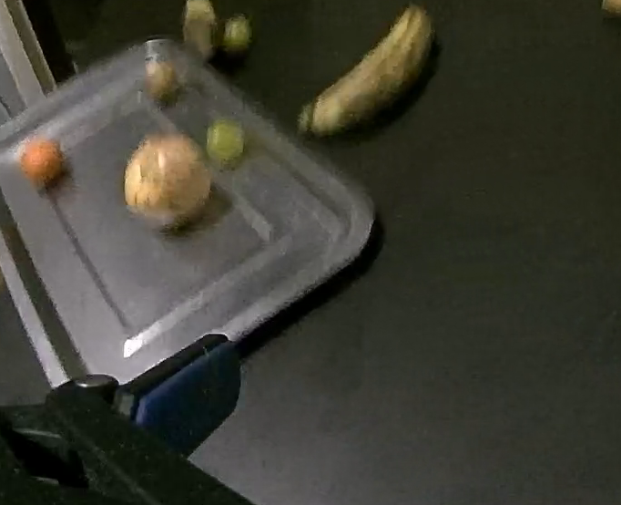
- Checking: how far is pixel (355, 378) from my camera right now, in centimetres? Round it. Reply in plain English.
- Estimated at 34cm.
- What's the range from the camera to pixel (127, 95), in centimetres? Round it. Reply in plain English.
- Roughly 53cm.
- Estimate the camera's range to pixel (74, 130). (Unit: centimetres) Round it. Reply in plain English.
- Close to 52cm.
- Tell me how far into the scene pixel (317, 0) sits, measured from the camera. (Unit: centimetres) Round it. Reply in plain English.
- Around 58cm.
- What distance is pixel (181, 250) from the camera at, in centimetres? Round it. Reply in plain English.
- I'd estimate 41cm.
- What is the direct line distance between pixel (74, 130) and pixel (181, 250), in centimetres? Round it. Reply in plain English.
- They're about 18cm apart.
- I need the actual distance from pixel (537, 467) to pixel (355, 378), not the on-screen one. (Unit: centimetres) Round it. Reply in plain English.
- 10cm or so.
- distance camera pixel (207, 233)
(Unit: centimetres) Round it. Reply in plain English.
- 42cm, roughly.
